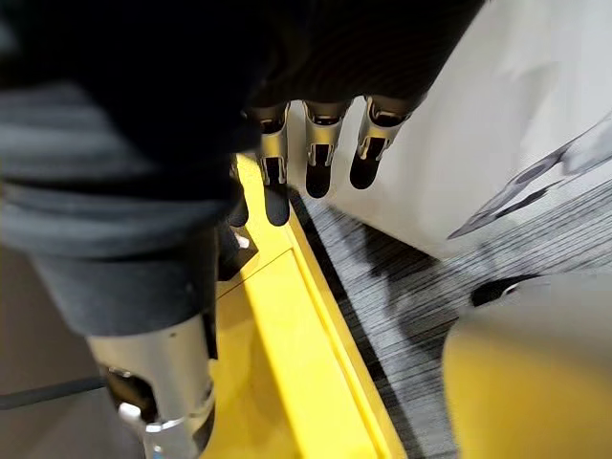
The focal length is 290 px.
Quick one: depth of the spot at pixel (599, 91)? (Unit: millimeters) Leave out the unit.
155
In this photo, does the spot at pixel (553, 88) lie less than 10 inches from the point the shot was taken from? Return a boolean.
True
